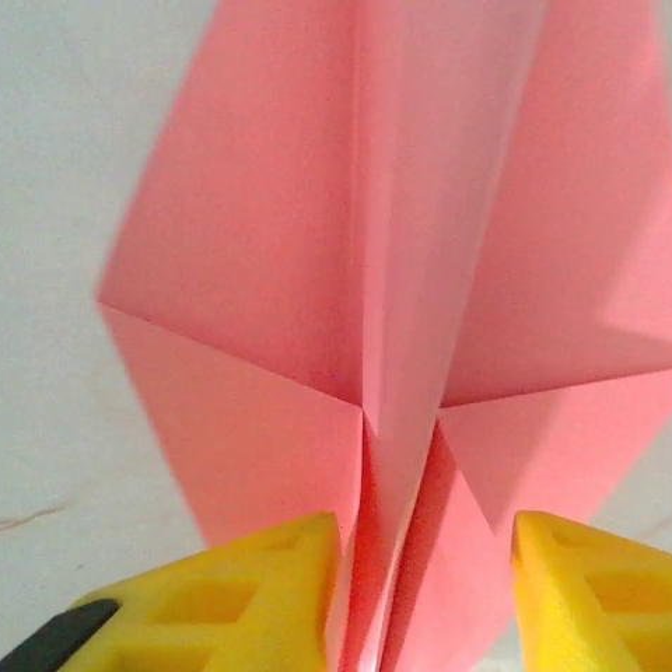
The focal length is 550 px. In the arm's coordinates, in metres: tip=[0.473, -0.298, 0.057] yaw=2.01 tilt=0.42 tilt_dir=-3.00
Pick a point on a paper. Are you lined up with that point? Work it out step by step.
Paper: pixel (402, 297)
Where the gripper would land: (409, 489)
Offset right in the image ≈ 0.000 m
Offset up in the image ≈ 0.042 m
Image right, in the arm's axes = (cos(yaw), sin(yaw)) = (cos(2.01), sin(2.01)) = (-0.425, 0.905)
Image up, in the arm's axes = (-sin(yaw), cos(yaw)) = (-0.905, -0.425)
Move = offset right × image right + offset up × image up = 0.000 × (-0.425, 0.905) + 0.042 × (-0.905, -0.425) = (-0.038, -0.018) m
Target = tip + move = (0.473, -0.298) + (-0.038, -0.018) = (0.435, -0.316) m
Length of the move = √((-0.038)² + (-0.018)²) = 0.042 m
Lined up (within 0.02 m)? 0.042 ≥ 0.02, so no
